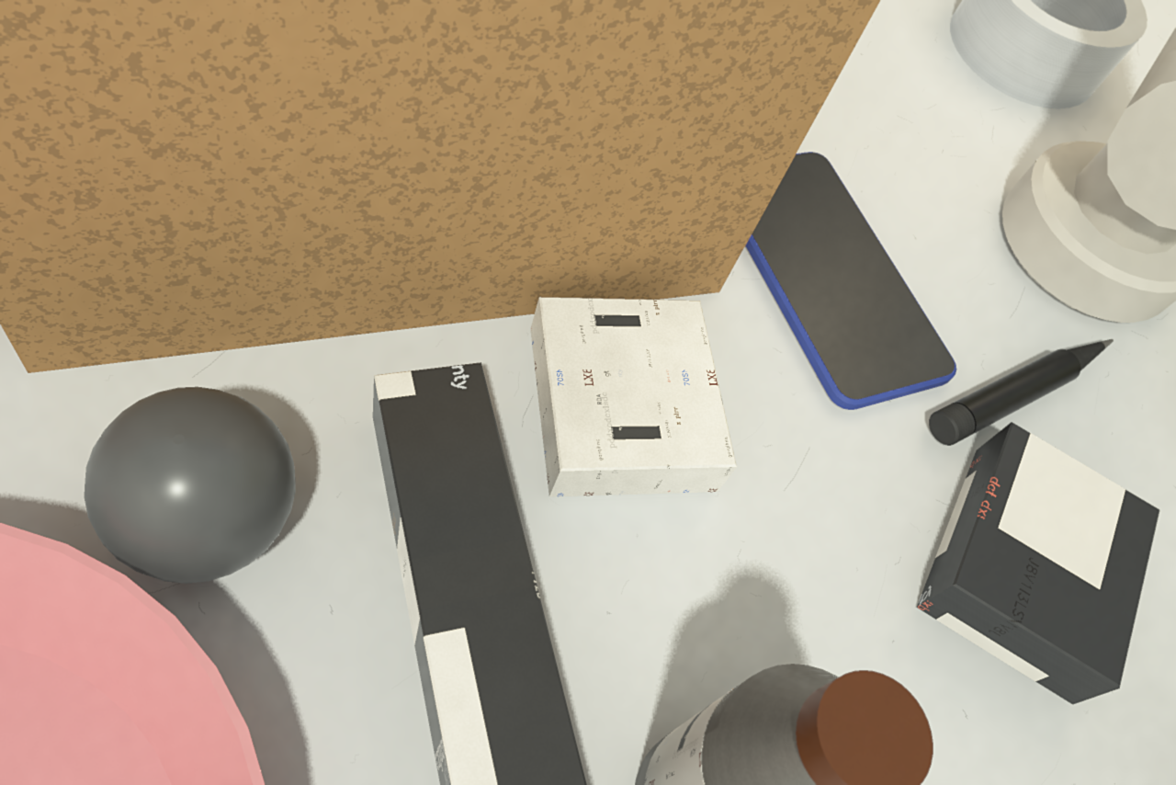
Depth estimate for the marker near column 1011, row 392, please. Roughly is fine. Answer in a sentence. The distance from the camera to the marker near column 1011, row 392 is 44 centimeters.
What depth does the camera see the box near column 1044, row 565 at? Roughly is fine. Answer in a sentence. The image puts the box near column 1044, row 565 at a depth of 38 centimeters.
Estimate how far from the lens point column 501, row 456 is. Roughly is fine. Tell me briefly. Point column 501, row 456 is at a depth of 35 centimeters.
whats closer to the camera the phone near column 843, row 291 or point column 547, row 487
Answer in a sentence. The phone near column 843, row 291 and point column 547, row 487 differ in depth, and the closer of them is point column 547, row 487.
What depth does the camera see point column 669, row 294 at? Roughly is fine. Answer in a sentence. Point column 669, row 294 lies at roughly 45 centimeters from the camera.
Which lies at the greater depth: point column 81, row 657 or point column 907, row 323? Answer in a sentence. Between point column 81, row 657 and point column 907, row 323, the object deeper in the scene is point column 907, row 323.
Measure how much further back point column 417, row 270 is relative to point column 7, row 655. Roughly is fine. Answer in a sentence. The depth gap between point column 7, row 655 and the farther point column 417, row 270 is 7 centimeters.
